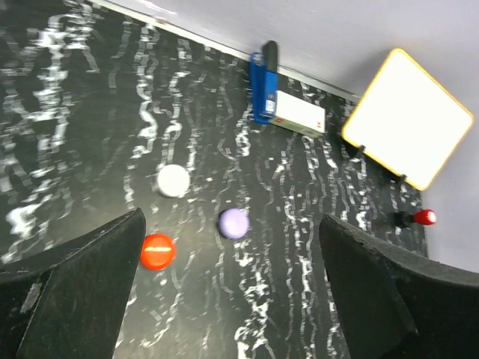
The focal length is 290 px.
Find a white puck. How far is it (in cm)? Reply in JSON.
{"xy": [174, 176], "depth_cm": 44.3}
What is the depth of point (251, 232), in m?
0.502
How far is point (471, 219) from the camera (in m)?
0.686
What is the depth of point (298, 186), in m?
0.573
